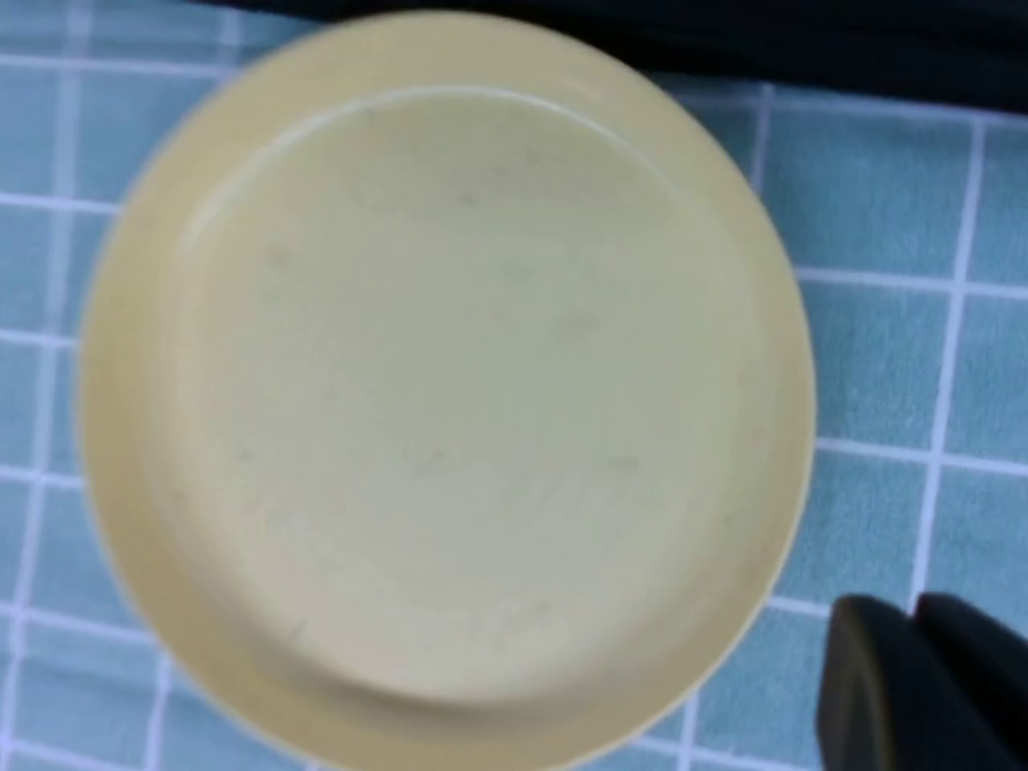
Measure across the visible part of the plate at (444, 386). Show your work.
Physical span: about 20.0 cm
Edge pixels: (79, 391), (813, 391)
Span in pixels = 813 - 79 = 734 px
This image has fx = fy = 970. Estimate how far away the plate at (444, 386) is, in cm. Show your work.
Depth = focal length * physical span / span in pixels = 970 * 20.0 / 734 = 26.4 cm
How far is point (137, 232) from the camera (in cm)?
28.1
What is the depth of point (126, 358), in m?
0.280
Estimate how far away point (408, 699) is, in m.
0.269
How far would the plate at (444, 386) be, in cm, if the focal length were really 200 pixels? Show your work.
Depth = focal length * physical span / span in pixels = 200 * 20.0 / 734 = 5.4 cm
